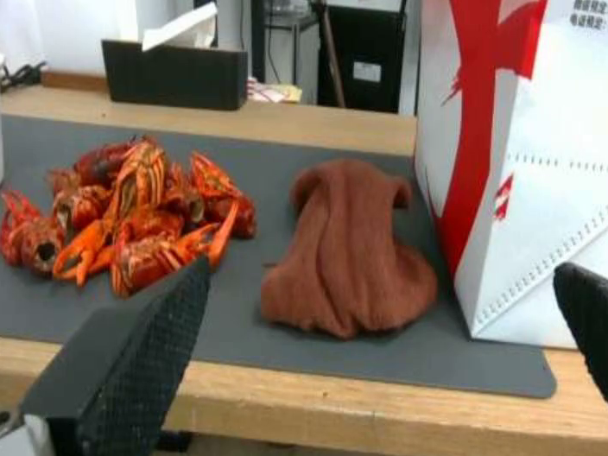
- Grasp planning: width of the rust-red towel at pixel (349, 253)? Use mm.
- I'd estimate 114 mm.
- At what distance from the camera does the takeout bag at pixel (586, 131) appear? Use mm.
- That's 247 mm.
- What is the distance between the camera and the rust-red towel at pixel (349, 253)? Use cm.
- 28.8 cm, roughly.
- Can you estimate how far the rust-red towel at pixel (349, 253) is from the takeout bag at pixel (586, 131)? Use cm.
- Somewhere around 15.5 cm.
